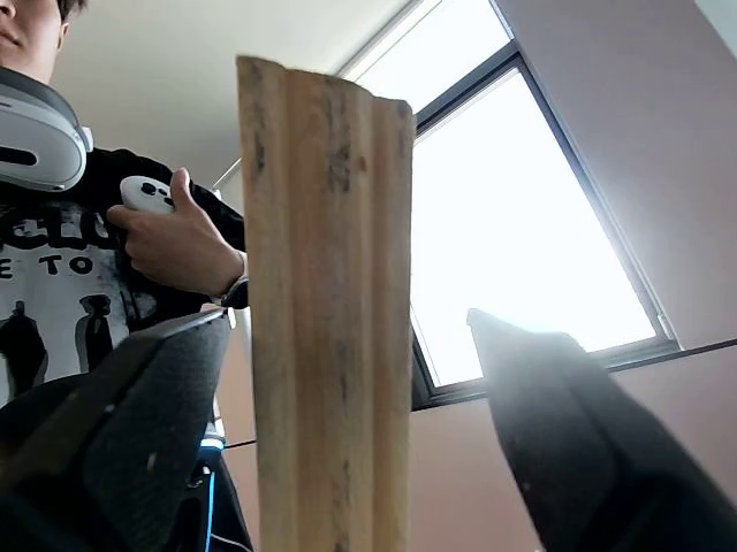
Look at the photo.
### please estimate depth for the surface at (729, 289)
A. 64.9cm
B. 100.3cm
B

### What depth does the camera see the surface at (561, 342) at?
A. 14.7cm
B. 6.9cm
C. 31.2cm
B

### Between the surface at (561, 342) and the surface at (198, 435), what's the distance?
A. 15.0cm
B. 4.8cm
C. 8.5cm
C

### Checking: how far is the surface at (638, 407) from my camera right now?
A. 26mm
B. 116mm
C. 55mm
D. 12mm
C

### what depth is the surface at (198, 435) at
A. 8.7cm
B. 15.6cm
A

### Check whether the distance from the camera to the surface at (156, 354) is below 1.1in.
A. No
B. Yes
A

